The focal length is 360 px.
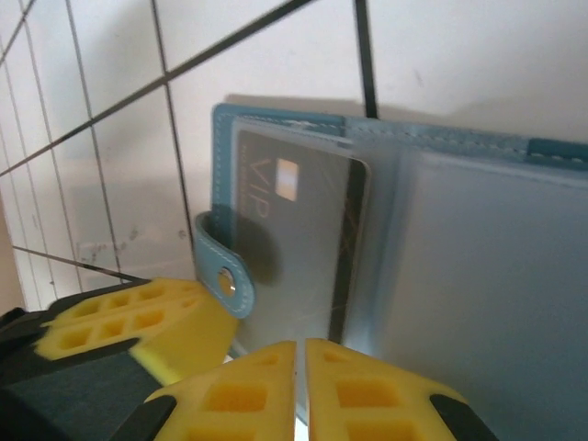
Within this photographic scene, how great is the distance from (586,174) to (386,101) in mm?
46

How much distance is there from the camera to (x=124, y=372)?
0.355 ft

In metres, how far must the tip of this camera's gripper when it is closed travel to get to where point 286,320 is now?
0.02

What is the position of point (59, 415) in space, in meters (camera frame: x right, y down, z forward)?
(-0.069, 0.056, 0.105)

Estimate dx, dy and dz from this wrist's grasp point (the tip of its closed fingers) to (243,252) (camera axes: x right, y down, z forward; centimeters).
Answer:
(-2.0, -2.5, 3.2)

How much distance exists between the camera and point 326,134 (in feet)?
0.31

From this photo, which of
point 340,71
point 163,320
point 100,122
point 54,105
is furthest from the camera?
point 54,105

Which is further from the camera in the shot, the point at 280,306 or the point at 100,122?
the point at 100,122

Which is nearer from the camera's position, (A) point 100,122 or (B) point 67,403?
(B) point 67,403

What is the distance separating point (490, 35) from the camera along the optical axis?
0.236 feet

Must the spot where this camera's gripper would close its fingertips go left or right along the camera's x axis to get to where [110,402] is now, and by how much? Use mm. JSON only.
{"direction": "left", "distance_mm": 58}

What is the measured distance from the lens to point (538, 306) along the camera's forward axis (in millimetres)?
62

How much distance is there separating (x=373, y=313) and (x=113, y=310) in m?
0.10

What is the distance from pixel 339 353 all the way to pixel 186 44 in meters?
0.13

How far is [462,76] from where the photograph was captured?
0.252 feet

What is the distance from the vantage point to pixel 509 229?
64 millimetres

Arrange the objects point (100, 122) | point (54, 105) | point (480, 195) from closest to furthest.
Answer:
1. point (480, 195)
2. point (100, 122)
3. point (54, 105)

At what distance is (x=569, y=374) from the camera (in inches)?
2.39

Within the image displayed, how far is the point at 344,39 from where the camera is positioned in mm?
95

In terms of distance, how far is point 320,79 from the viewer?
10.2 cm

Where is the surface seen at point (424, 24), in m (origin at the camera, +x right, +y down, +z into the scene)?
(0.029, -0.045, 0.080)

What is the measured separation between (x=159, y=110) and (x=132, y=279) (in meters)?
0.11

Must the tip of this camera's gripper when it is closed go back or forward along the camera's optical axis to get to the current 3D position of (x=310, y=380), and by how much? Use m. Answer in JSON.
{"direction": "back", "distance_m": 0.024}

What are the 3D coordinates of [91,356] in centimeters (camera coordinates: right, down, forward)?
(-6.0, 3.9, 10.7)

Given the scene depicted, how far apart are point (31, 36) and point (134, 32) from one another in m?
0.18

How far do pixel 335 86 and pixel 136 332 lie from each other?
0.10m
